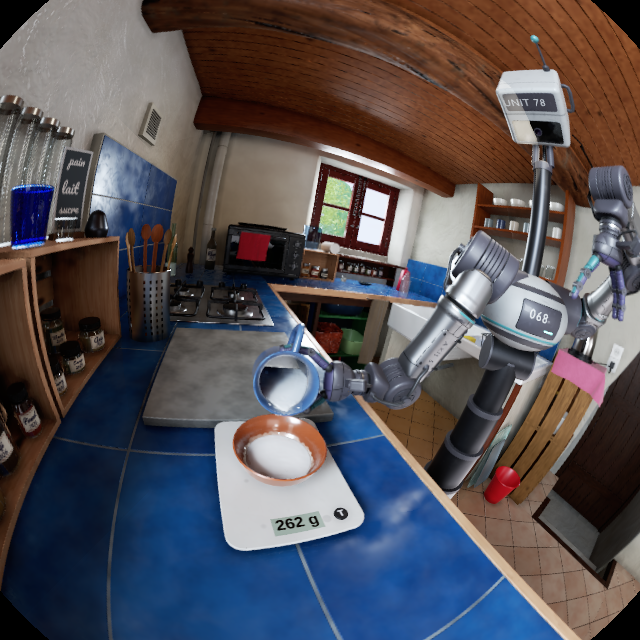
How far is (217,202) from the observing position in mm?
1886

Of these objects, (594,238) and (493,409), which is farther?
(493,409)

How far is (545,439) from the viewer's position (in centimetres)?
95.4

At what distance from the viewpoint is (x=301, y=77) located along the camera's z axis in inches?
39.67

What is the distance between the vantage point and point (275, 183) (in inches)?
78.64

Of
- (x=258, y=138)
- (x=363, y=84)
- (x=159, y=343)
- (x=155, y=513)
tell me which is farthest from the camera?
(x=258, y=138)

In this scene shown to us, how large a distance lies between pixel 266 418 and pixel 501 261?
15.36 inches

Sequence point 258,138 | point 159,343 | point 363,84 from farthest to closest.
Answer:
point 258,138, point 363,84, point 159,343

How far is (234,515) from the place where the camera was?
0.709 feet

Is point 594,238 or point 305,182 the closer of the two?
point 594,238

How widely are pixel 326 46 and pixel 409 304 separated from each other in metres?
1.974

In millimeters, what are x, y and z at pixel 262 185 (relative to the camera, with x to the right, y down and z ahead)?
(-505, -1181, 1966)

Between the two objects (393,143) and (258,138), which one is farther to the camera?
(258,138)

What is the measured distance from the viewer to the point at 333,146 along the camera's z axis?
65.52 inches

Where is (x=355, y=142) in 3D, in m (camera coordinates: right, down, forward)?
(0.288, -1.441, 1.688)

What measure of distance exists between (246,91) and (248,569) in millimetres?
2171

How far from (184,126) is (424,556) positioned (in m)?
2.119

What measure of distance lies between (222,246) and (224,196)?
445mm

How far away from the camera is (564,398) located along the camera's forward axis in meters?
0.898

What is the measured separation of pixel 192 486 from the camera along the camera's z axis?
251 mm

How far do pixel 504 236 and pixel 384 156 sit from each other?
1.204m

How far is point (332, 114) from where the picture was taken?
143.3cm

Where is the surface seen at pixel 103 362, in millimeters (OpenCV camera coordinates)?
(-506, 99, 432)
